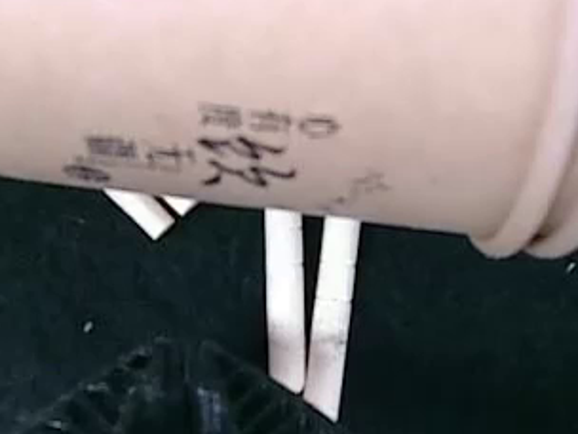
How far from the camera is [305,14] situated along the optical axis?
8.5cm

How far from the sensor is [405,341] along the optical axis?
0.447ft

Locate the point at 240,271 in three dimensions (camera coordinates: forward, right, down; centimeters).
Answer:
(13.6, -0.8, 0.9)

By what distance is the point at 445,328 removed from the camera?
137 millimetres

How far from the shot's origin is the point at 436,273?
137mm

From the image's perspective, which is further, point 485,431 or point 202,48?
point 485,431

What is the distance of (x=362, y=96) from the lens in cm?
8.9

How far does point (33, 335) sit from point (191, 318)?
0.083 ft

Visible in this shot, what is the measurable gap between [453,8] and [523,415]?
75 millimetres

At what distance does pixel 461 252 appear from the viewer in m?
0.138

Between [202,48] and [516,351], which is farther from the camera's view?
[516,351]

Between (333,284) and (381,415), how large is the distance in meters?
0.022

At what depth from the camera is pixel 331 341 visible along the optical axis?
0.134m

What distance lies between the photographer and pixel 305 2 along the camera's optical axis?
0.279 feet

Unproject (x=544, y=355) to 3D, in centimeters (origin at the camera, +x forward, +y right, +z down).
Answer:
(13.7, 4.0, 2.1)

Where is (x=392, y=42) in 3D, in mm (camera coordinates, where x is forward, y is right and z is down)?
(86, 10, -17)

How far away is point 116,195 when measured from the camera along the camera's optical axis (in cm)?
13.4

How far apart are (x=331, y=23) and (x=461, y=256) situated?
62mm

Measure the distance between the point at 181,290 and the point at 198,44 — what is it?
0.185 ft

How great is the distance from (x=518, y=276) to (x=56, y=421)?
0.074 meters
